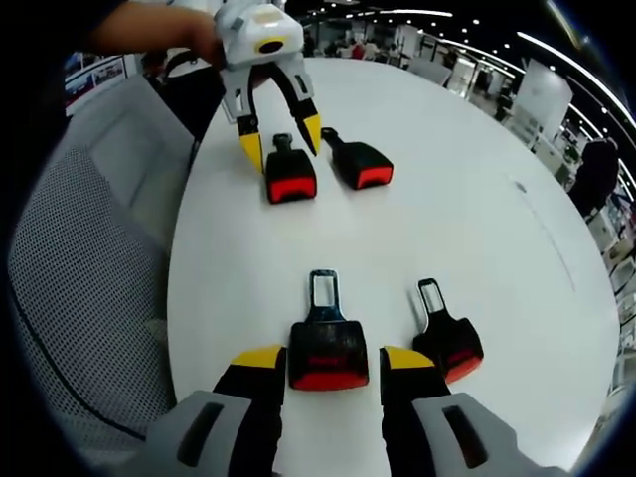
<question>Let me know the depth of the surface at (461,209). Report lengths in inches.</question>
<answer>9.3 inches</answer>
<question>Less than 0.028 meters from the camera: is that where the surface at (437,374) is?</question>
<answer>no</answer>
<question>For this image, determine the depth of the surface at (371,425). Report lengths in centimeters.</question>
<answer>11.1 centimeters</answer>
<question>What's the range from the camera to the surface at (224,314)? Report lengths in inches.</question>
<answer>6.0 inches</answer>
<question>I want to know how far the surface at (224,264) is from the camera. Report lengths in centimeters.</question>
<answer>17.6 centimeters</answer>
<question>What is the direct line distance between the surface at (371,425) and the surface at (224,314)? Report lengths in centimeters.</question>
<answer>14.5 centimeters</answer>
